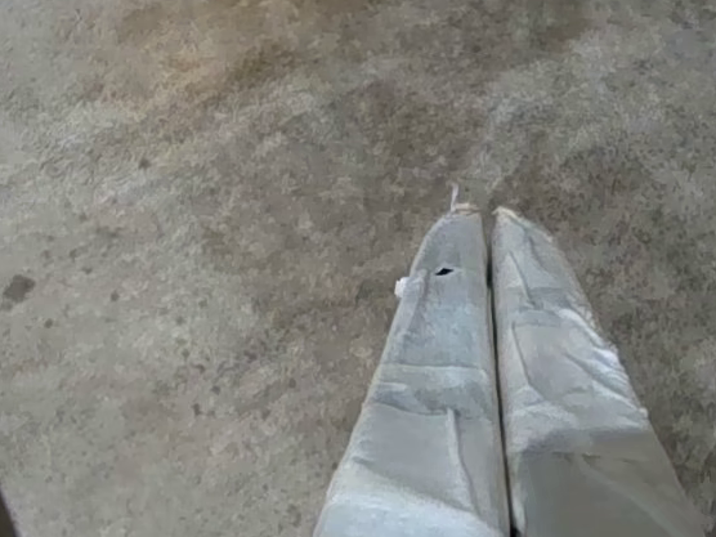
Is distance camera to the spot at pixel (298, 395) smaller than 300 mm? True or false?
False.
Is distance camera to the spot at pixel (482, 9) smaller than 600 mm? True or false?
False.
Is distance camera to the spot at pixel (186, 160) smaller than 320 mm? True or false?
False.
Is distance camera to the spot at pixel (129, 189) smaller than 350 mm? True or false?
False.
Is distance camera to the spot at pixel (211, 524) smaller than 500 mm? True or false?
False.
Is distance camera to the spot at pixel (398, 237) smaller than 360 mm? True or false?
False.
